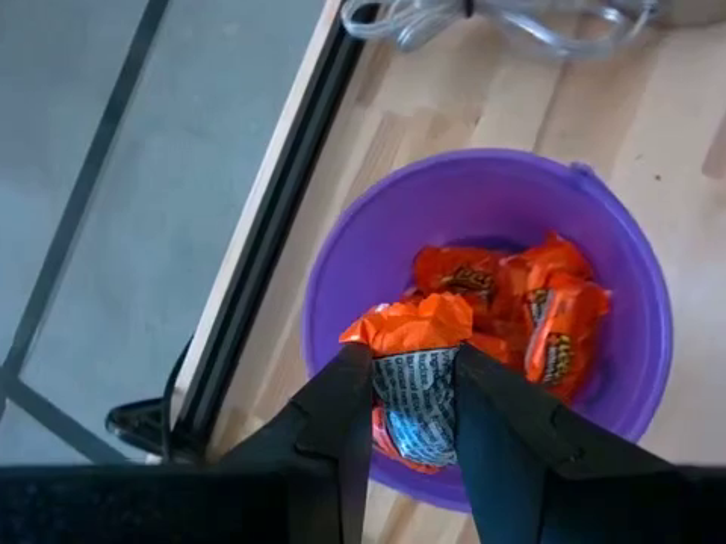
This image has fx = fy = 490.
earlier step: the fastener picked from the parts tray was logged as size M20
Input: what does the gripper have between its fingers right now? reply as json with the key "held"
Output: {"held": "orange-wrapped candy"}
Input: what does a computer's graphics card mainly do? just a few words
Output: renders images for the display
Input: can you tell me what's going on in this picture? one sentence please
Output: a black gripper is holding an orange-wrapped candy over a purple bucket with more wrapped candies in it, on a light wooden surface.
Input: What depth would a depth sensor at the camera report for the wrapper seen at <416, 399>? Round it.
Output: about 4 in
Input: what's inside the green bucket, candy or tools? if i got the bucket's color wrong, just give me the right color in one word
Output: purple
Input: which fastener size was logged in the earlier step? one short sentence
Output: the fastener was logged as size M20.
